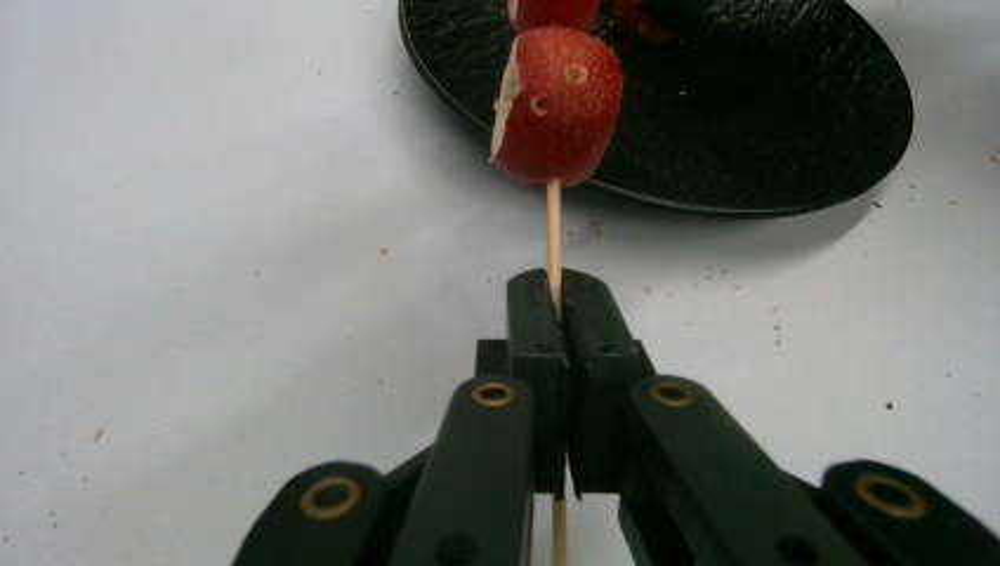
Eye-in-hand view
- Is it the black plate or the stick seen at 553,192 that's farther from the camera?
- The black plate, I'd say.
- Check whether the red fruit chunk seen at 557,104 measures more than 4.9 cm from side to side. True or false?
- False.
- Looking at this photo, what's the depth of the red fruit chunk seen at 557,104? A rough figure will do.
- It's 9 cm away.
